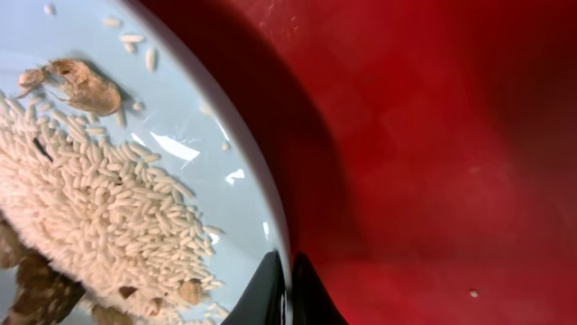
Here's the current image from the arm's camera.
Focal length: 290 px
how far is it the point at 13,143 to the point at 209,264
(in metres) No need to be exact. Reply in plain English.
=> The vector from the point at 13,143 to the point at 209,264 has a length of 0.07 metres.
Depth to the point at 38,121, please. (in metres) No need to be exact. Reply in plain English.
=> The z-distance from the camera to the point at 38,121 is 0.08 metres.
For the log: distance between the point at 51,183 and the point at 39,94, in metres? No need to be exact. Reply in plain English.
=> The estimated distance from the point at 39,94 to the point at 51,183 is 0.03 metres.
